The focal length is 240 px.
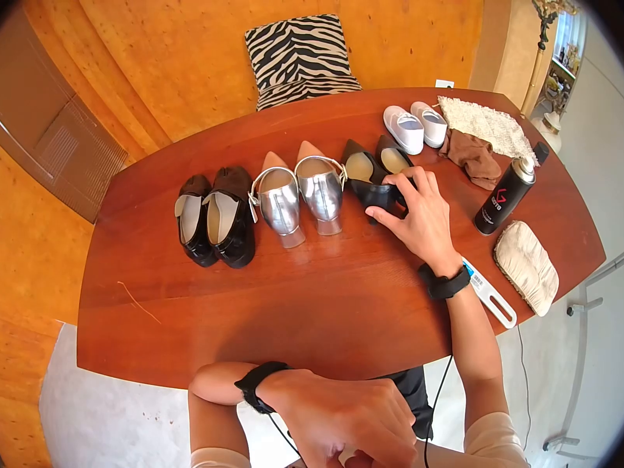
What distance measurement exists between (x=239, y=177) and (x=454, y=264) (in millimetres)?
454

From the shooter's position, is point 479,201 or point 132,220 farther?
point 132,220

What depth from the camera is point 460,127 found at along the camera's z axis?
1.748ft

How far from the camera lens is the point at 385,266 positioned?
0.40 meters

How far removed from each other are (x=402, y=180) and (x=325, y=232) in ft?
0.61

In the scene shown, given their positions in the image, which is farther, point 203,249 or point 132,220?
point 132,220

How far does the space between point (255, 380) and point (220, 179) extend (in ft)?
1.45

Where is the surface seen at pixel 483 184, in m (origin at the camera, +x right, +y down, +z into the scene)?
(0.395, -0.118, 0.441)

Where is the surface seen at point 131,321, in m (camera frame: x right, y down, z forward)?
(-0.409, 0.195, 0.407)

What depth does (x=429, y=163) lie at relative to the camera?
50.2 centimetres

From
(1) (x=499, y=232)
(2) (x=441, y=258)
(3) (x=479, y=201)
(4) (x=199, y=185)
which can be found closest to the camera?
(2) (x=441, y=258)

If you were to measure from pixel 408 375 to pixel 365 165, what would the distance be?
0.46 meters

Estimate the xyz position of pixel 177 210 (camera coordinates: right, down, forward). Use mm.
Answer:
(-276, -52, 439)

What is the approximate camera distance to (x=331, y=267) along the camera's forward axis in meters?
0.42

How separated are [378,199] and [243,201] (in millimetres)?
254

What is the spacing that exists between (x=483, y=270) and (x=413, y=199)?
22.9cm

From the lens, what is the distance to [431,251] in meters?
0.30

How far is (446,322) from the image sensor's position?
31.7 centimetres

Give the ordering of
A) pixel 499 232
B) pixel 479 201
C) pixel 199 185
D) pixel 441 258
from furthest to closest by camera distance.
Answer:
1. pixel 199 185
2. pixel 479 201
3. pixel 499 232
4. pixel 441 258

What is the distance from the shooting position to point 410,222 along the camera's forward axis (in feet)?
1.03

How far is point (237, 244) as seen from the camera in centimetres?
42.0

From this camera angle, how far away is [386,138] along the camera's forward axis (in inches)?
20.27

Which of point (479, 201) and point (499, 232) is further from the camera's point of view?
point (479, 201)
